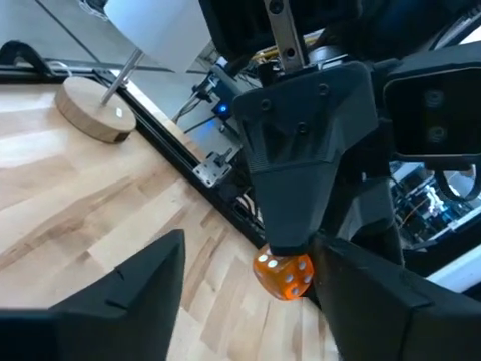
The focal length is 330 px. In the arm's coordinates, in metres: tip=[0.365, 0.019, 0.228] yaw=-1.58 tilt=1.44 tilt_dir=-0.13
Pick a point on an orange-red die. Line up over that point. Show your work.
Orange-red die: pixel (284, 274)
Going straight down, the gripper lands at: (249, 240)
Gap right in the picture ≈ 0.008 m
Gap up in the picture ≈ -0.014 m
Picture right, in the arm's axes = (cos(yaw), sin(yaw)) = (cos(-1.58), sin(-1.58)) = (-0.009, -1.000)
Picture up, in the arm's axes = (-sin(yaw), cos(yaw)) = (1.000, -0.009)
Move = gap right × picture right + gap up × picture up = 0.008 × (-0.009, -1.000) + (-0.014) × (1.000, -0.009) = (-0.014, -0.008) m
New position = tip + move = (0.365, 0.019) + (-0.014, -0.008) = (0.351, 0.011) m
Length of the move = √((-0.014)² + (-0.008)²) = 0.016 m
Lined up before the move (within 0.02 m)? 0.016 < 0.02, so yes
